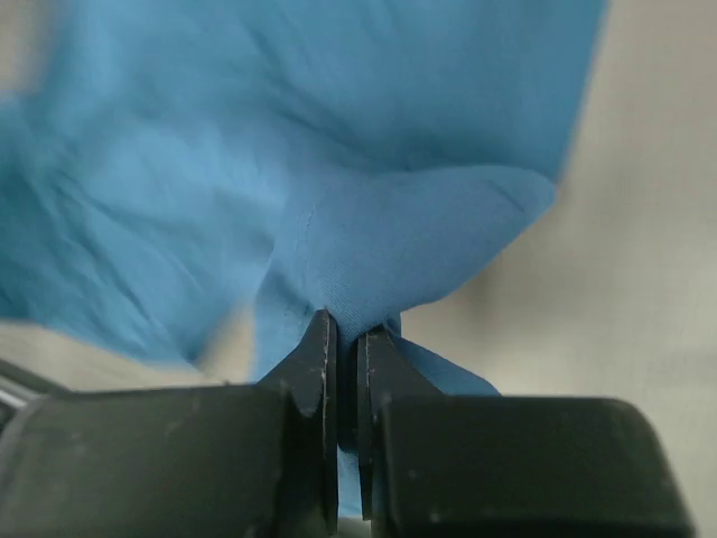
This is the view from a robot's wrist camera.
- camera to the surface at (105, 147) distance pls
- Looks like 353 mm.
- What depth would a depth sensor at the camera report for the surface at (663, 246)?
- 203 mm from the camera.
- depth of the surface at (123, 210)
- About 354 mm from the camera.
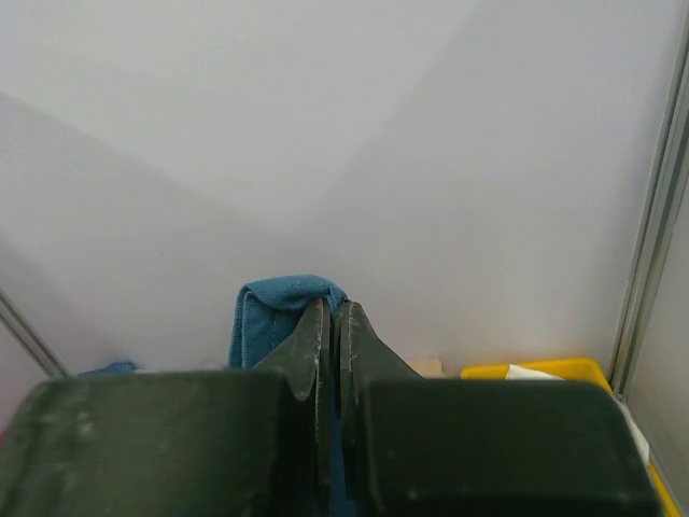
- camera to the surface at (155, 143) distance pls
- Looks like 641 mm.
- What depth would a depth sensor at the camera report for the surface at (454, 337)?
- 800 mm from the camera.
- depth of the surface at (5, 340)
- About 869 mm from the camera.
